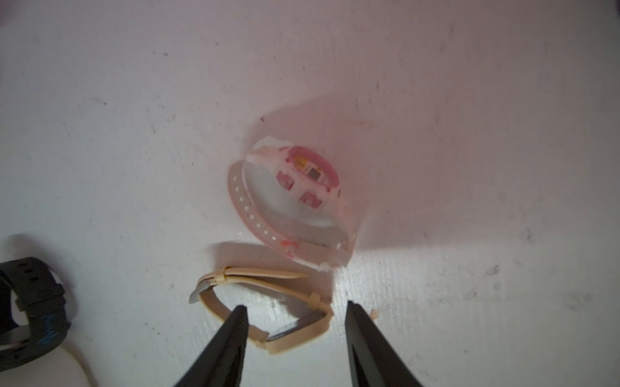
**Question:** Gripper needs to go left or right to reach the black rubber-strapped watch at (48,323)? Tell me briefly.
**Answer:** Should be left.

**Question:** Is the gripper pointing at the beige-strapped watch at (311,325) tightly enough, meaning within 2 cm? Return a boolean.
**Answer:** false

**Question:** What's the forward offset of the beige-strapped watch at (311,325) from the fingertips along the tool axis? Tell me briefly.
**Answer:** 1.6 cm from the fingertips.

**Question:** What distance along the pointing axis separates the jaws from the black rubber-strapped watch at (48,323)? Tell me briefly.
**Answer:** Approx. 3.4 cm.

